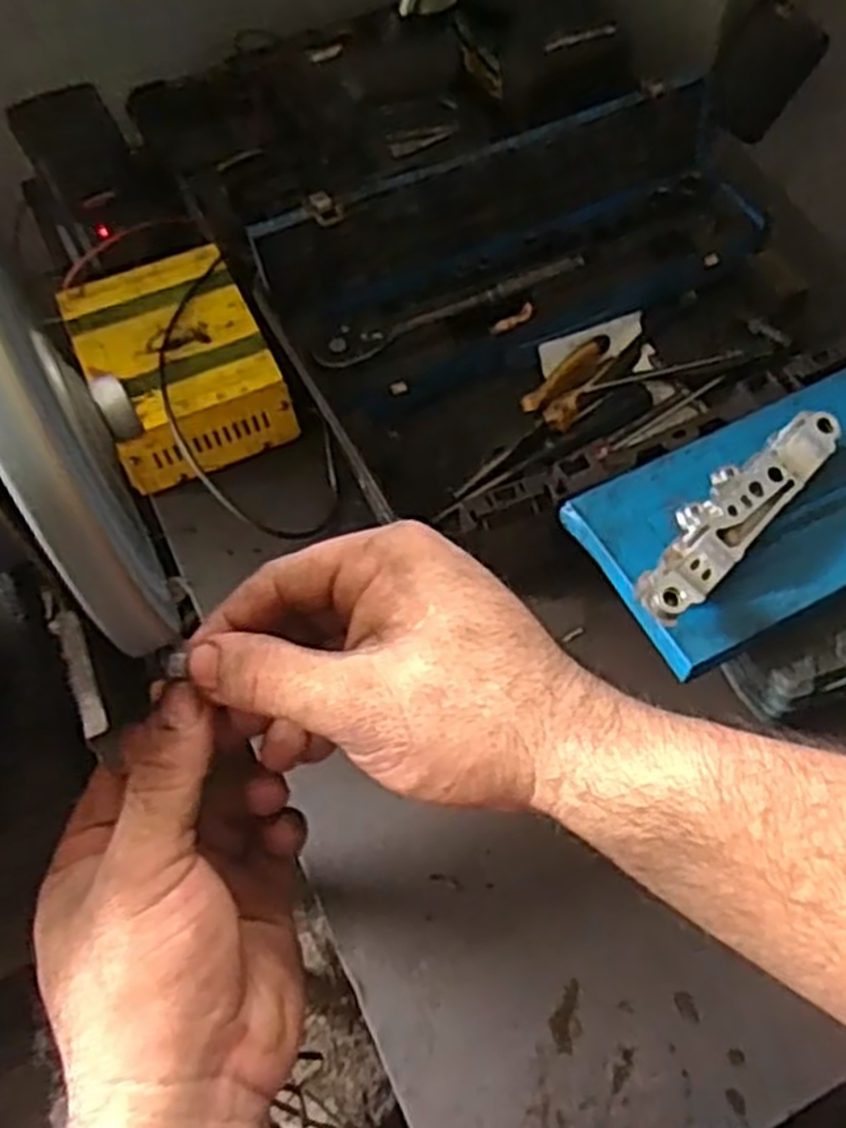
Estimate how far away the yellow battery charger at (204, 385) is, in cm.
75.9
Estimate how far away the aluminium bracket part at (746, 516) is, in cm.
61.1
